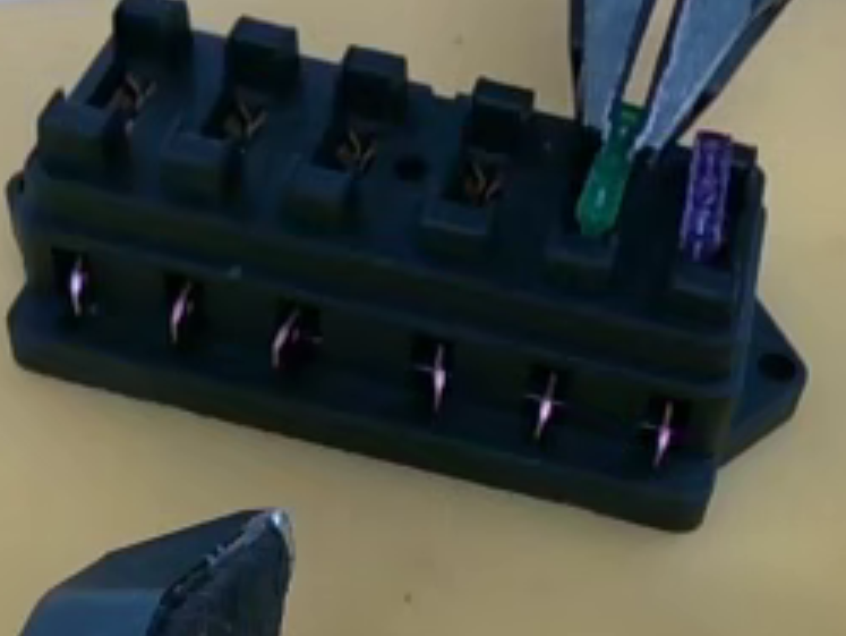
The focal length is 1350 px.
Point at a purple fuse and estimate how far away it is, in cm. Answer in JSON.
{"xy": [711, 147], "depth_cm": 16.4}
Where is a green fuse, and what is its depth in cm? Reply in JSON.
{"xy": [606, 178], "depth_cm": 16.5}
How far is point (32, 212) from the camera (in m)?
0.170
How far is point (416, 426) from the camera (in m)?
0.172
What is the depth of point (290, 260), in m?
0.166
